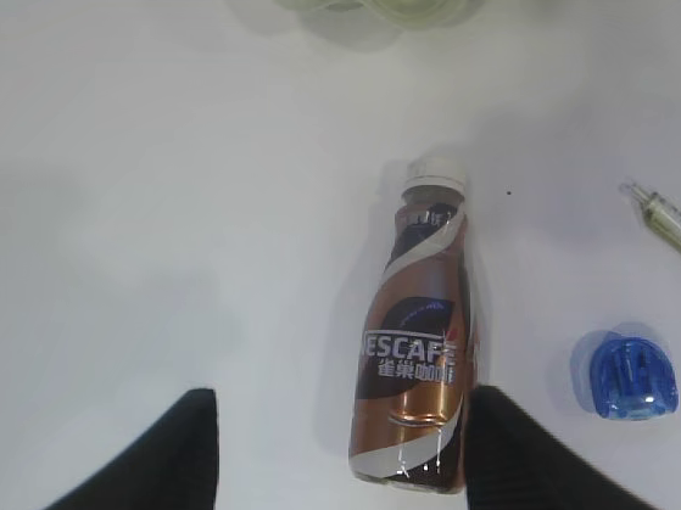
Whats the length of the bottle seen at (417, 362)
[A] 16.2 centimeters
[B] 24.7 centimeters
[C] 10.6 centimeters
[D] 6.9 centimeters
A
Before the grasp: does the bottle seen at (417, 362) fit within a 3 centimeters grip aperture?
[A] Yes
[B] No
B
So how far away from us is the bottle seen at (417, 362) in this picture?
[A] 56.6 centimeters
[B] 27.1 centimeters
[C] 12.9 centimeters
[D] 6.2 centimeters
B
